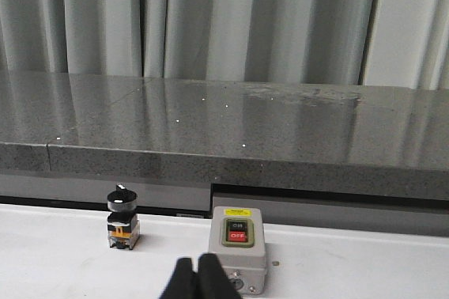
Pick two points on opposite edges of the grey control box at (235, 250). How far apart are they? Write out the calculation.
Real size ~ 5.6 cm
Endpoints: (209, 250), (266, 250)
Size in the image = 266 - 209 = 57 px
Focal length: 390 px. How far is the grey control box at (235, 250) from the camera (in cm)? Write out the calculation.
Distance = focal length * real size / size in the image = 390 * 5.6 / 57 = 38.3 cm
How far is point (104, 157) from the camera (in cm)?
51.4
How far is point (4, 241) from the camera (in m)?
0.479
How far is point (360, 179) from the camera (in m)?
0.476
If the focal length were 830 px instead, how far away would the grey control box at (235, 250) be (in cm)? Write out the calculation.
Distance = focal length * real size / size in the image = 830 * 5.6 / 57 = 81.5 cm
